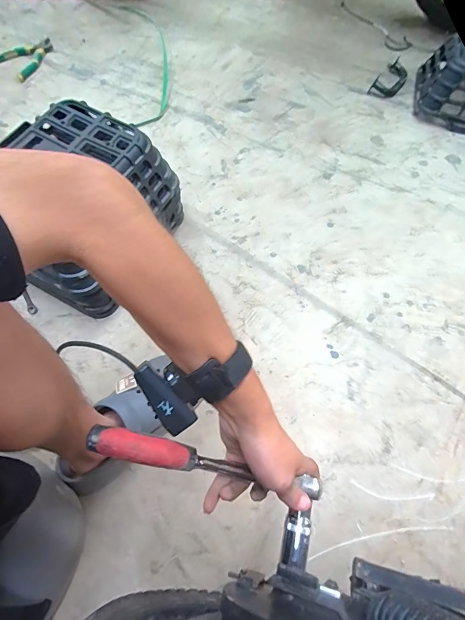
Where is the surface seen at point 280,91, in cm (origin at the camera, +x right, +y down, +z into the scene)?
(13.8, -62.6, 98.5)

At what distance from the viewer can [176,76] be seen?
967 mm

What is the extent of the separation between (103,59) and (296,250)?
2.687 ft

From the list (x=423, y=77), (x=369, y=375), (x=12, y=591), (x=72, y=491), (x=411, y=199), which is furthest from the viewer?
(x=423, y=77)

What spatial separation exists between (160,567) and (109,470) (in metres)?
0.16

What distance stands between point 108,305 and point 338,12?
1268mm

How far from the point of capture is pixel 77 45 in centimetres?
99.4

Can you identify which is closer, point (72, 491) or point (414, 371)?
point (72, 491)

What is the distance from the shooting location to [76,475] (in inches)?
20.71

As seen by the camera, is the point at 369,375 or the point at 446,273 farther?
the point at 446,273

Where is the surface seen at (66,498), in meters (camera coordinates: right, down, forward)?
(-0.241, 0.274, 0.498)

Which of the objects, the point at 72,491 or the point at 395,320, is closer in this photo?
the point at 72,491

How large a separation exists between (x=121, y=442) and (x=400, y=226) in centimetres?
73.8

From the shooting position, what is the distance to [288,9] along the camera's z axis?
1183mm

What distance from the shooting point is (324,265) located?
73.5 centimetres

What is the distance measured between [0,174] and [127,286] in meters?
0.10

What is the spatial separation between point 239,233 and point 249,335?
0.25 m

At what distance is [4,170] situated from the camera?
7.57 inches

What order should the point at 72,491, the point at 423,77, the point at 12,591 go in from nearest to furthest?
1. the point at 12,591
2. the point at 72,491
3. the point at 423,77

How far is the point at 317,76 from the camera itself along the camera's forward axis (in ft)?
3.31

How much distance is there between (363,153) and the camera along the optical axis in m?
0.88

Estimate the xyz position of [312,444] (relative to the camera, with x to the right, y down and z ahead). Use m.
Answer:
(0.135, 0.228, 0.582)

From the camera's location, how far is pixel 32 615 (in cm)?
42.5
